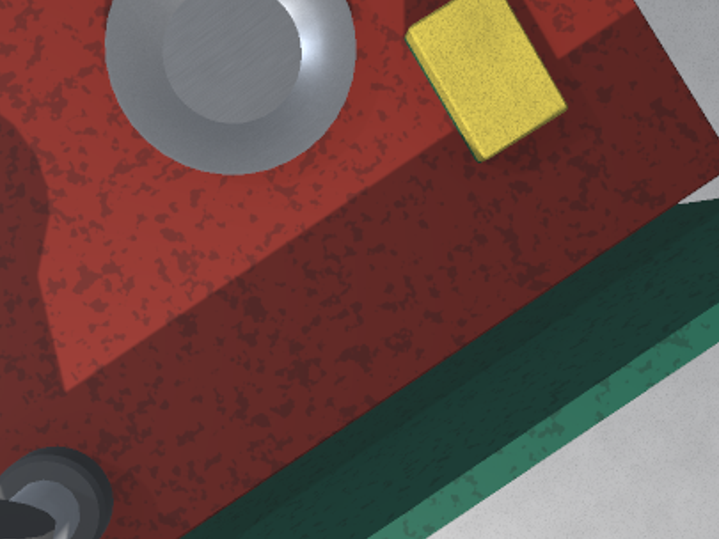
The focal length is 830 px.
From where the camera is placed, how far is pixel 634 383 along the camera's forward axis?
1.638 feet

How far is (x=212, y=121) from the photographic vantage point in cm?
61.9

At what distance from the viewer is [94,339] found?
617 mm

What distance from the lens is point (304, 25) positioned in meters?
0.62

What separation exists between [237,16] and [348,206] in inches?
6.35

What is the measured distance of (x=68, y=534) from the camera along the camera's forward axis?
0.55 meters

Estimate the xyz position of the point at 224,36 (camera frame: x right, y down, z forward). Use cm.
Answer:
(-10.0, -17.1, 62.0)

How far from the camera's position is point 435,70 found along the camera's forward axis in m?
0.61

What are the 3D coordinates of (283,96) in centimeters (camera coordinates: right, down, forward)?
(-5.7, -12.8, 62.5)

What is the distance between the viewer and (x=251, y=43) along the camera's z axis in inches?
24.50

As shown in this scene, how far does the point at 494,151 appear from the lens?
2.024 feet
